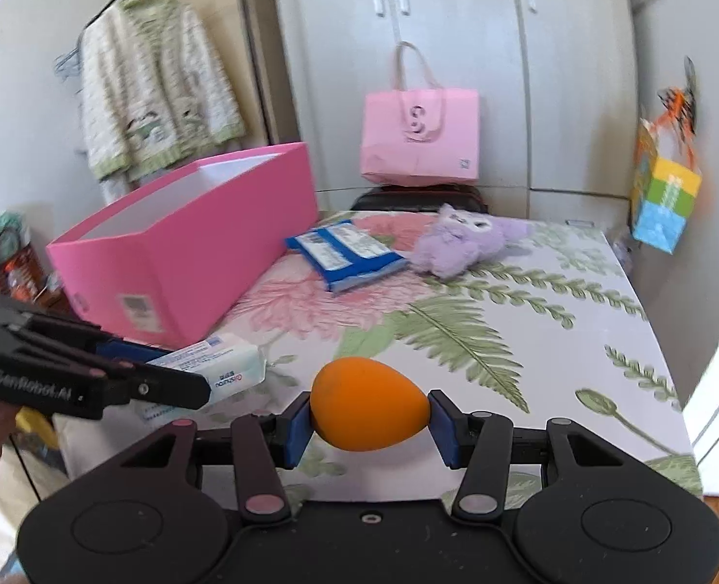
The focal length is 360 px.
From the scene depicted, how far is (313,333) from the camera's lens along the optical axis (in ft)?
0.90

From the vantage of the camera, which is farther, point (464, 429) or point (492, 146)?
point (492, 146)

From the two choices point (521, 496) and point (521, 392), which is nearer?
point (521, 496)

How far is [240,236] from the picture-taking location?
0.33m

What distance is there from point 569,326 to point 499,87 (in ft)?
2.90

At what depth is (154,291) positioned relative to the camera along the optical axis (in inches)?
9.53

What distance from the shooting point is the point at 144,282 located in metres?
0.24

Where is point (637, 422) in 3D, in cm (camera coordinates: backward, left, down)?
(-15.3, -16.0, 7.2)

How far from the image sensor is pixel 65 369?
0.10 m

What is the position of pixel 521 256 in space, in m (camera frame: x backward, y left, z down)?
(-0.334, -0.160, -0.038)

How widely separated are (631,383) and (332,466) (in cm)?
19.1

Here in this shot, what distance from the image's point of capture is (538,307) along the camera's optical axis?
26.0 cm

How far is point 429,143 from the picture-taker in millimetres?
871

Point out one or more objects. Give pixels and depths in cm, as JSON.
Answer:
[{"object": "pink shopping bag", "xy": [421, 135], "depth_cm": 87.5}, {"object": "cardigan", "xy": [155, 81], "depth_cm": 85.9}, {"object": "coloured gift bag", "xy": [665, 202], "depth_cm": 49.6}, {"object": "orange egg-shaped sponge", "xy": [369, 403], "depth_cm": 11.8}]

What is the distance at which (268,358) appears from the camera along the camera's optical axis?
25.6cm

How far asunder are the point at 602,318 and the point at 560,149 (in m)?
0.87

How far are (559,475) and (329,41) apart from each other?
45.72 inches
